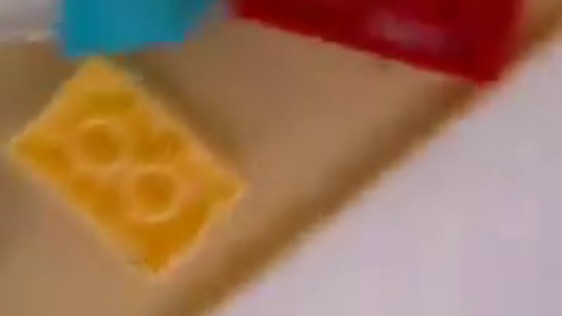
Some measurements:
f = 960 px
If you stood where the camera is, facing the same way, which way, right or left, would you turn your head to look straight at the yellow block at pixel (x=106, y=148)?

left

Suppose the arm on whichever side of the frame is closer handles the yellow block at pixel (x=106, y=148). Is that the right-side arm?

no

